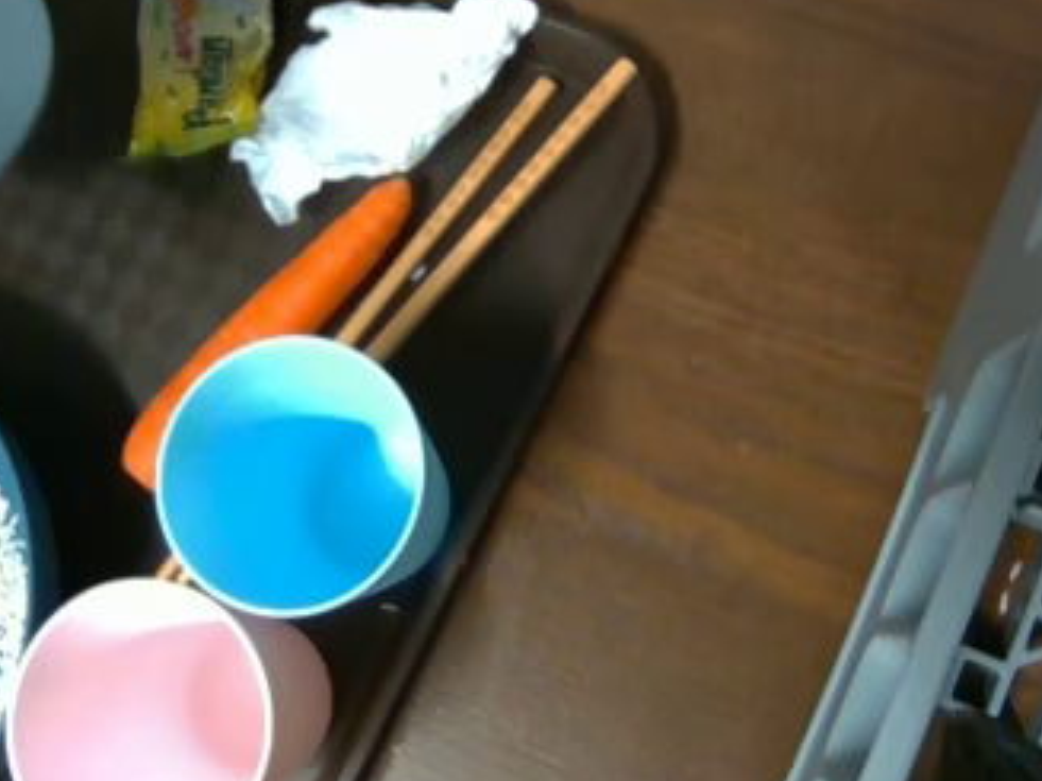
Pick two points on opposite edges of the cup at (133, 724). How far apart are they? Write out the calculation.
Physical size ≈ 7.8 cm
Opposite edges: (18, 681), (280, 780)
Apparent size = √((280 − 18)² + (780 − 681)²) = 280 px
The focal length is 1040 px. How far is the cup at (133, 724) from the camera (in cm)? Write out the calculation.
Depth = focal length × physical size / apparent size = 1040 × 7.8 / 280 = 29.0 cm
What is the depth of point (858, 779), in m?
0.23
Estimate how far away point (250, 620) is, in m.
0.28
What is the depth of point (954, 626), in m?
0.23
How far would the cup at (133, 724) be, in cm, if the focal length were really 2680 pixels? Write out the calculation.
Depth = focal length × physical size / apparent size = 2680 × 7.8 / 280 = 74.7 cm
